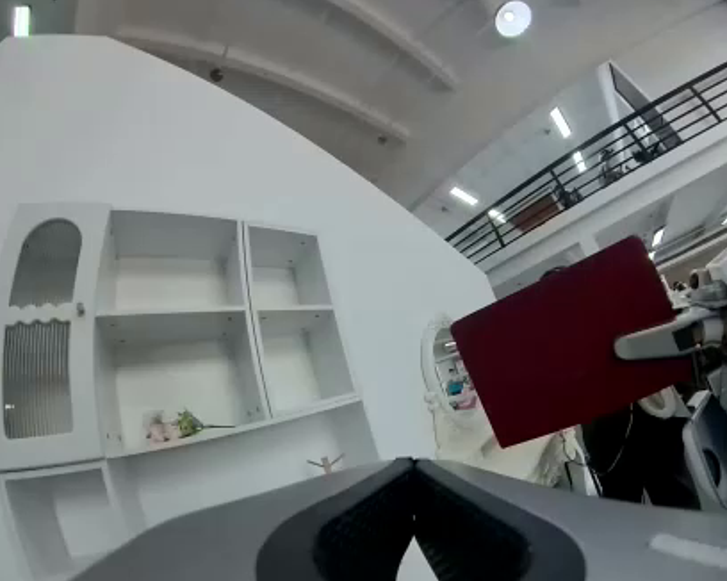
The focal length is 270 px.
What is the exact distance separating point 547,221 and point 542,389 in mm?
4044

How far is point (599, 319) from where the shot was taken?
19.9 cm

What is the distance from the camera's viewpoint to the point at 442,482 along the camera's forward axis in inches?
2.97

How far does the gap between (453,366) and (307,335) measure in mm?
943

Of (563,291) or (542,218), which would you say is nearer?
(563,291)

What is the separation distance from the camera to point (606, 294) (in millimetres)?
196

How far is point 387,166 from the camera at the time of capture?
179.76 inches

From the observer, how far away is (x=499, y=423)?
246 mm

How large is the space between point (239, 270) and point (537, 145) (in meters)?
5.44

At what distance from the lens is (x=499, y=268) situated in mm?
3955

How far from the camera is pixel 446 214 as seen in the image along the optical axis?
511.1 cm

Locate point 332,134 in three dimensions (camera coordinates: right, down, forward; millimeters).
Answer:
(-498, -2285, 3806)

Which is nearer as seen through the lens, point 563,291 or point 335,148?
point 563,291

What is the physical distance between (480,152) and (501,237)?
5.425 feet

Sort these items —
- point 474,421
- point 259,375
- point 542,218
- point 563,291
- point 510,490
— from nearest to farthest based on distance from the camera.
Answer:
point 510,490, point 563,291, point 259,375, point 474,421, point 542,218

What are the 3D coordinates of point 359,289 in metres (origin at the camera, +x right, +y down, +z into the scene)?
(-0.023, -0.006, 1.360)

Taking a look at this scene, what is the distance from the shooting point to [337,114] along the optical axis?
3772 millimetres

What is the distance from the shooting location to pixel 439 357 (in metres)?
1.48

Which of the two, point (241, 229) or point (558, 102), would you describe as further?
point (558, 102)

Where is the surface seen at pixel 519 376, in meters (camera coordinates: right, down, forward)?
(0.161, 0.088, 0.240)

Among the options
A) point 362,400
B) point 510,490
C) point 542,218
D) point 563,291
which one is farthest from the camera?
point 542,218

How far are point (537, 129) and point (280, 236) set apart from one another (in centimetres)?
531.7

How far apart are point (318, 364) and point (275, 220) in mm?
694
